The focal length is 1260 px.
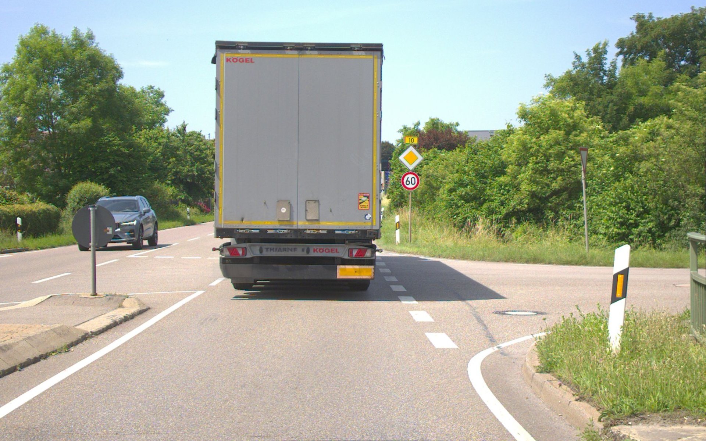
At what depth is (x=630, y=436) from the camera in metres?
7.38

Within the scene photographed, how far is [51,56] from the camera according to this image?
68964 mm

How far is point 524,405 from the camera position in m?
9.45

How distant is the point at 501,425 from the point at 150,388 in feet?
9.99

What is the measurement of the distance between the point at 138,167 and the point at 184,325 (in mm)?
55994

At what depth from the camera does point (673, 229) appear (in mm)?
37635

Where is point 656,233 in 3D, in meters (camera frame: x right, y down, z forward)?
(9.09, 0.52, 37.43)

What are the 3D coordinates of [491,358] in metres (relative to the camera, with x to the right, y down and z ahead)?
(1.39, 1.40, 12.45)

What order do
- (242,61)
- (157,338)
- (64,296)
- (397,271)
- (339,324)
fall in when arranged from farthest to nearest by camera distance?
(397,271) → (64,296) → (242,61) → (339,324) → (157,338)

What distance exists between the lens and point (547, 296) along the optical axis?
20780 mm

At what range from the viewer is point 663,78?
78.8 m

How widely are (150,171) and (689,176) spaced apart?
38175mm

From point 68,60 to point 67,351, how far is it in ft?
190

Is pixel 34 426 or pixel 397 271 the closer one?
pixel 34 426

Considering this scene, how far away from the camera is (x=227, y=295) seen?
2004 centimetres

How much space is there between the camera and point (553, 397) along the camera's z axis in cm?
937

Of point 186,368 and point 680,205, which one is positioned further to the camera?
point 680,205

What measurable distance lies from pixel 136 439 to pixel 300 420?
1.22m

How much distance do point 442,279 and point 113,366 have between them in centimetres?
1511

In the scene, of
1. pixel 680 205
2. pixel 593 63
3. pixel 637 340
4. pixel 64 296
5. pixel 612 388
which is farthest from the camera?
pixel 593 63

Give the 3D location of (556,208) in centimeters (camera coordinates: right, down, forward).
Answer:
(696, -24, 4265)

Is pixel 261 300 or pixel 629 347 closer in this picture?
pixel 629 347

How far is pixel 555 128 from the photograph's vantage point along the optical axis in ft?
142
